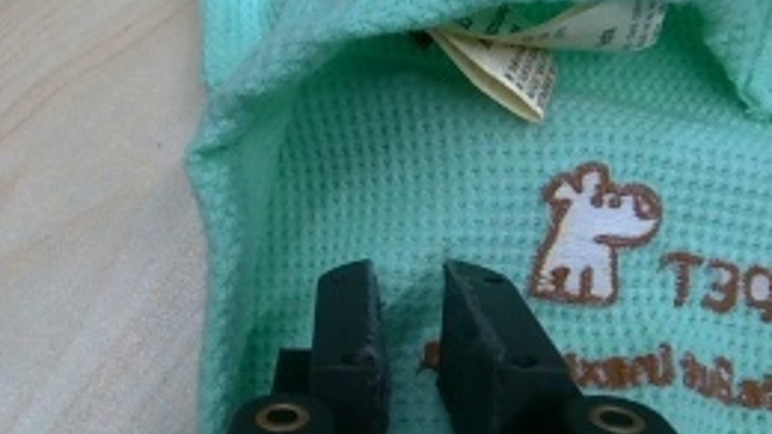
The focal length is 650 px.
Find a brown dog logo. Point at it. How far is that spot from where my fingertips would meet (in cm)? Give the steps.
Where the fingertips would meet: pixel (408, 319), depth ≈ 11.4 cm
Brown dog logo: pixel (604, 212), depth ≈ 10.3 cm
Forward = object depth - fingertip depth = 10.3 - 11.4 = -1.1 cm
Right of the fingertips ≈ 3.1 cm
Down from the fingertips ≈ -1.8 cm
Total distance = √(forward² + right² + down²) = √((-1.1)² + 3.1² + (-1.8)²) = 3.7 cm
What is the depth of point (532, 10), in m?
0.10
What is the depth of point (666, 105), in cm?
11.3
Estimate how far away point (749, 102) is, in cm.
11.1
